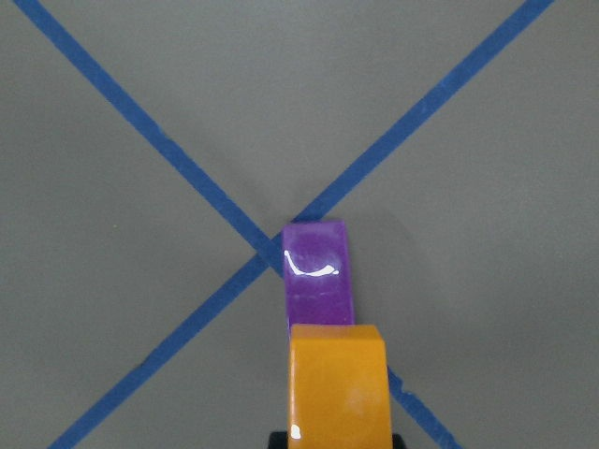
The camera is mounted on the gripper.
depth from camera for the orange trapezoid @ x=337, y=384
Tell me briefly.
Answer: Estimated at 14.6cm.
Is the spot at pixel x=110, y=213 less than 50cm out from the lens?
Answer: yes
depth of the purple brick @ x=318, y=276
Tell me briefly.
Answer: Depth: 19.9cm.
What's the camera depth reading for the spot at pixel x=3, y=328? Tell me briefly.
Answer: Somewhere near 24.1cm.
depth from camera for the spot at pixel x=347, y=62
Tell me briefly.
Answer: 22.0cm or so.
